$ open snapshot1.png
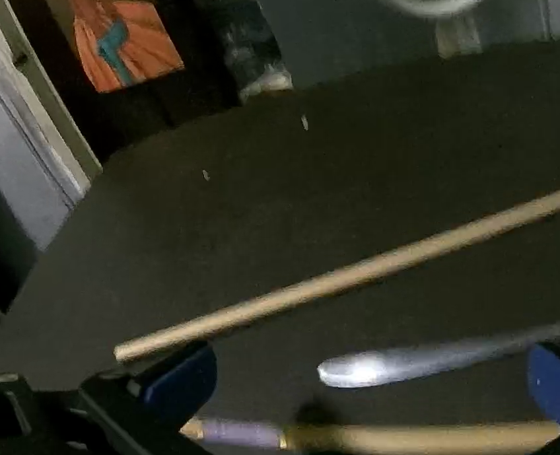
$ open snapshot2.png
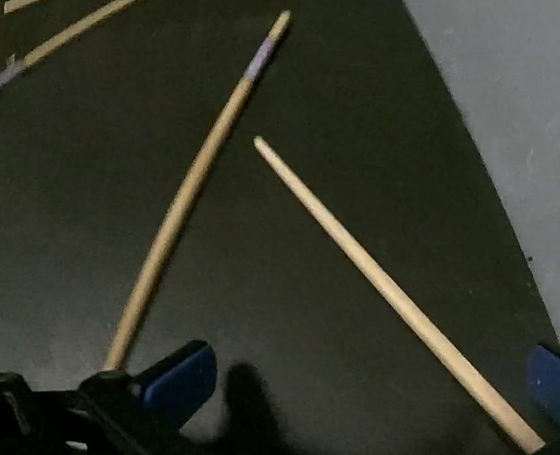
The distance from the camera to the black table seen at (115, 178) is 23.3 centimeters.
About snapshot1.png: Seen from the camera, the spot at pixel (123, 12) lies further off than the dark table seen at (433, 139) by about 127.3 centimeters.
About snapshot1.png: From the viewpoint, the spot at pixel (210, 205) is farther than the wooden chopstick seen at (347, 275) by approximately 11.0 centimeters.
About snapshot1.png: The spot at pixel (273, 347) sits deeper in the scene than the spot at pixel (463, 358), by 4.6 centimeters.
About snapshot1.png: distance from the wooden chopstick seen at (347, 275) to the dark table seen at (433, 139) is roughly 11.2 centimeters
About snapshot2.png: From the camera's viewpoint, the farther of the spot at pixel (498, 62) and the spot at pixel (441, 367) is the spot at pixel (498, 62).
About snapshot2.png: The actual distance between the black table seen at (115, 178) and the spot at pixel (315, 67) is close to 12.9 centimeters.
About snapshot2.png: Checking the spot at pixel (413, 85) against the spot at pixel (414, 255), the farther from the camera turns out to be the spot at pixel (413, 85).
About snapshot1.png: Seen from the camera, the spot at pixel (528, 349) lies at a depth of 15.3 centimeters.
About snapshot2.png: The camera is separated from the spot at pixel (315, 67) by 27.5 centimeters.
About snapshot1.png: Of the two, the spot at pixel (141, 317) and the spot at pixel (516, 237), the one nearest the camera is the spot at pixel (516, 237).
